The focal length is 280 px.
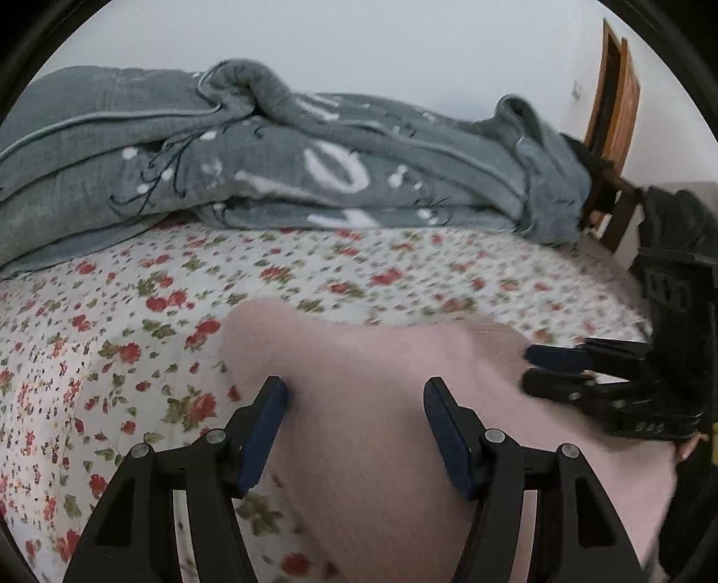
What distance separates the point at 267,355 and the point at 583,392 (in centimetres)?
18.8

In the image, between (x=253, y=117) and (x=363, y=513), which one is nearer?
(x=363, y=513)

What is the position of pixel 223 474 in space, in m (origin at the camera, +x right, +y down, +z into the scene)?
(-0.036, 0.045, 0.061)

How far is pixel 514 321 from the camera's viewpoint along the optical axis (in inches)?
11.03

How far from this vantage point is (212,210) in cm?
30.5

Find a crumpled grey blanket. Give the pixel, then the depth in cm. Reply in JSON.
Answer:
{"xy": [313, 170], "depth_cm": 30.6}

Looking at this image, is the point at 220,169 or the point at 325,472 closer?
the point at 325,472

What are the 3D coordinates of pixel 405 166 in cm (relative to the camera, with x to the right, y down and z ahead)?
(7.6, -21.8, 36.9)

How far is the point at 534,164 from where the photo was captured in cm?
46.7

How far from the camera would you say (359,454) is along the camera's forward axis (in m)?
0.103

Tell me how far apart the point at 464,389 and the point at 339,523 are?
10.4 centimetres

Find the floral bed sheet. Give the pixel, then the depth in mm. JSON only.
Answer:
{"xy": [134, 337], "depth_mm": 171}

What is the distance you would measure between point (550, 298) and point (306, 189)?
37.6 centimetres

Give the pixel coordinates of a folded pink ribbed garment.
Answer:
(359,350)

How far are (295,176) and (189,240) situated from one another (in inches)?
6.04

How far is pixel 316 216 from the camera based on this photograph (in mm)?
345

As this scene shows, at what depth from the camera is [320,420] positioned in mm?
115

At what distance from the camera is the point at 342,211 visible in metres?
0.360

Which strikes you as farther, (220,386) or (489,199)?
(489,199)

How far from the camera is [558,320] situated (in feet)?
0.953
